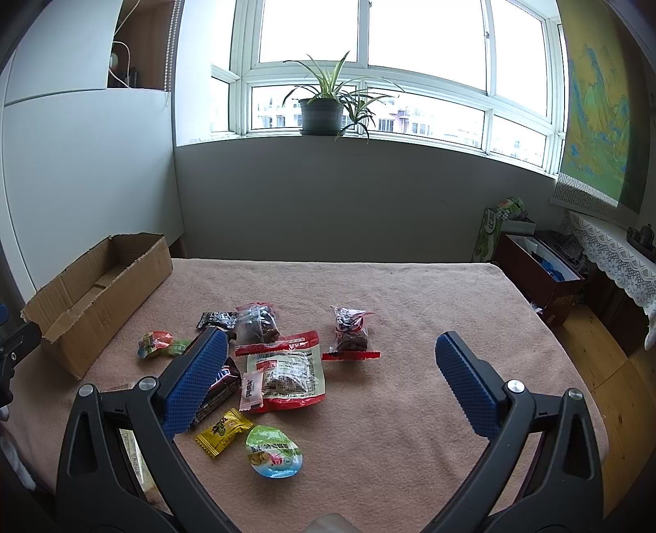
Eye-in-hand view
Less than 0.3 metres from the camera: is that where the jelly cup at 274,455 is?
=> yes
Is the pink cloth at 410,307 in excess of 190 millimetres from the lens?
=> yes
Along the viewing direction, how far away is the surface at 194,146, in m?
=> roughly 0.678 metres
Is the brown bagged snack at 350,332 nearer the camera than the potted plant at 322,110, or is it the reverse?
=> the brown bagged snack
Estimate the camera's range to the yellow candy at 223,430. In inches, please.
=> roughly 6.0 inches
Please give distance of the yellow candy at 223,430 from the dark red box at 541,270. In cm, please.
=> roughly 77.2 centimetres
